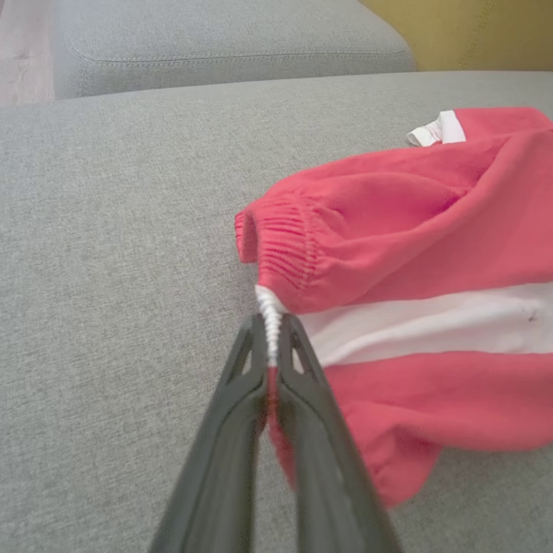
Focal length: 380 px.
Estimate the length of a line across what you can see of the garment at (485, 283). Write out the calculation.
Actual span ≈ 15.6 cm
Edge pixels: (432, 145), (548, 442)
Span in the image = √((548 − 432)² + (442 − 145)²) = 319 px
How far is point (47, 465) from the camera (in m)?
0.141
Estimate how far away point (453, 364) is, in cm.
14.2
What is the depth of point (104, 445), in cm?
14.7
